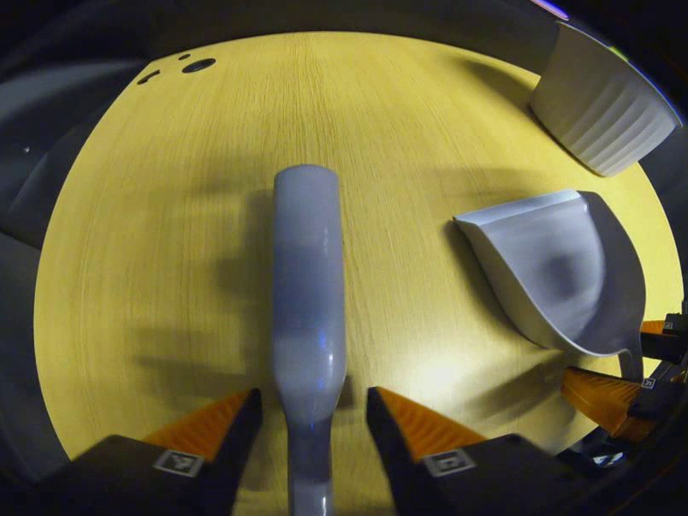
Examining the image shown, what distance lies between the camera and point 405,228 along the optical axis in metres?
0.196

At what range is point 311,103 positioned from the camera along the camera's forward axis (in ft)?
0.750

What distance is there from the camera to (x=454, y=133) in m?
0.236

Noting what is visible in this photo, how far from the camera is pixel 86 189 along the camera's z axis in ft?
0.586

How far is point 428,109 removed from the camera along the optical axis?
24.4cm

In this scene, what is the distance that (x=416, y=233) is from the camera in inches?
7.70
